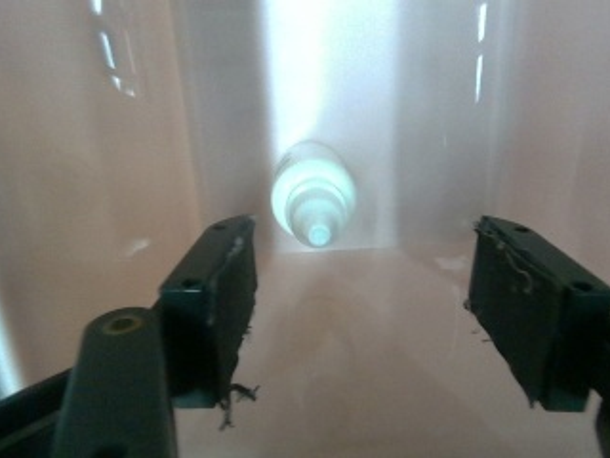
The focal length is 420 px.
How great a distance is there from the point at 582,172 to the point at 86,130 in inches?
9.17

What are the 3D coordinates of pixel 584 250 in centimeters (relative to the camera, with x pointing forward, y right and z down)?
(21.2, 14.8, 1.2)

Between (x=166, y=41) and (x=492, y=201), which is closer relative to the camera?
(x=166, y=41)

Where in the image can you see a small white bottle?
(315, 197)

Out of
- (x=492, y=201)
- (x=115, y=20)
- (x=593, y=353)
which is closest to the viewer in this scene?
(x=593, y=353)

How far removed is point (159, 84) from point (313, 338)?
0.147m

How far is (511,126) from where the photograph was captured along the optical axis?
0.187 meters

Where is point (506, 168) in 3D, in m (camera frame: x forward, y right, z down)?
(0.194, 0.097, -0.029)

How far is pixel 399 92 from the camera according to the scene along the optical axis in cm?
18.3

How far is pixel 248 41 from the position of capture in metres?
0.175

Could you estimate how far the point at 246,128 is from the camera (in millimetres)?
188

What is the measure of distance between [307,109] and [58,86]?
0.107 meters

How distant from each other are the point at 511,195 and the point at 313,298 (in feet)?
0.369

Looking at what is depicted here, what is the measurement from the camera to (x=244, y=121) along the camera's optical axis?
0.187 meters

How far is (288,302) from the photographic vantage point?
0.719 ft

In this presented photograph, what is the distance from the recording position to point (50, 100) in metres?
0.182

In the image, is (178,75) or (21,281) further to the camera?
(21,281)

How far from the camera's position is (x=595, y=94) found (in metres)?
0.182
